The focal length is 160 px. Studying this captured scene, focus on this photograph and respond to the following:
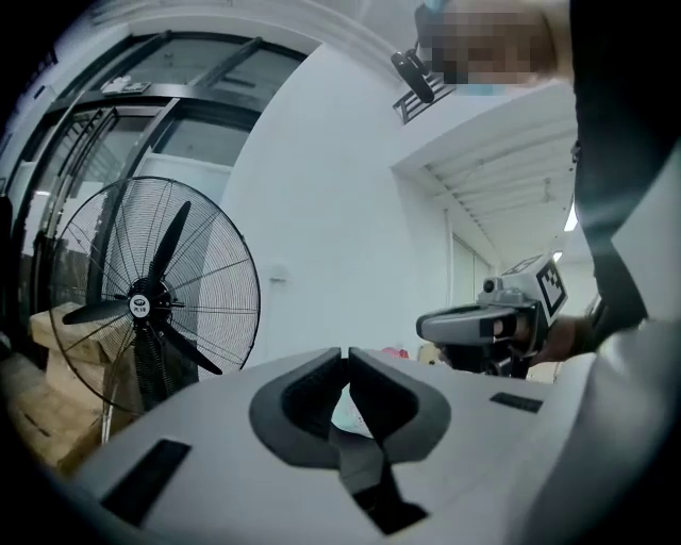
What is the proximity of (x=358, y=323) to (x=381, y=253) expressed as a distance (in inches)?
21.97

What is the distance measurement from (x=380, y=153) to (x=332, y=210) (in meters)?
0.908

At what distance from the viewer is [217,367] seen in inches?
17.06

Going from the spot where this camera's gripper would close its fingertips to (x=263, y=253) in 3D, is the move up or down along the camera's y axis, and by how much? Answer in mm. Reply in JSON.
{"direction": "up", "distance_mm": 148}

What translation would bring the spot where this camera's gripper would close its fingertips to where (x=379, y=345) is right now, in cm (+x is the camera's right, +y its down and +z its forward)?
(26.1, 51.7, 105.2)

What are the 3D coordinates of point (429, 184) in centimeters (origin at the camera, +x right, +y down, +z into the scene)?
(102.9, -106.1, 167.6)

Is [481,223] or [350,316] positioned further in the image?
[481,223]

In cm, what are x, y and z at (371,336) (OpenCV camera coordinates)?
(20.3, 48.3, 113.0)

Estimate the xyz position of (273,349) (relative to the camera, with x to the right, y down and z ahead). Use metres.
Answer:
(-0.378, 0.419, 0.771)

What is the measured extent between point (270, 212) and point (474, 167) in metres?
2.199

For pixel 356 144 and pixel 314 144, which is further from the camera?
pixel 356 144

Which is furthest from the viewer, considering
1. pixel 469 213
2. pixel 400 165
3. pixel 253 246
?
pixel 469 213

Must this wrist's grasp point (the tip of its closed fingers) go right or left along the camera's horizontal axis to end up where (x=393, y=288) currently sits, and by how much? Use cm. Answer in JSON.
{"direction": "right", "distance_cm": 39.3}

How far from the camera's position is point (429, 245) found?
1670 millimetres

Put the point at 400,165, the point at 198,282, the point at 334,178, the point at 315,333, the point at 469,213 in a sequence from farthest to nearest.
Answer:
the point at 469,213 → the point at 400,165 → the point at 334,178 → the point at 315,333 → the point at 198,282

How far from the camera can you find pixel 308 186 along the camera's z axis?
3.072 ft

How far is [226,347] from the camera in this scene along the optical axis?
1.586 feet

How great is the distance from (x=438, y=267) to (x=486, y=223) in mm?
1998

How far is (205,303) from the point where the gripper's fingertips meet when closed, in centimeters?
61.8

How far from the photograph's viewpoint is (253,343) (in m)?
0.533

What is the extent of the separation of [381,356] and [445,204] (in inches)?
102.08

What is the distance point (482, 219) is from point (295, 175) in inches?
129.68

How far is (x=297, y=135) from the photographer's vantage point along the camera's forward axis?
0.899 m

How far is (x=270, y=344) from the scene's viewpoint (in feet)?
2.514

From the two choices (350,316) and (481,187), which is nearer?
(350,316)

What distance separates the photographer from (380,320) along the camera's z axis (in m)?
1.184

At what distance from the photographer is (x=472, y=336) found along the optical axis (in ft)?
0.384
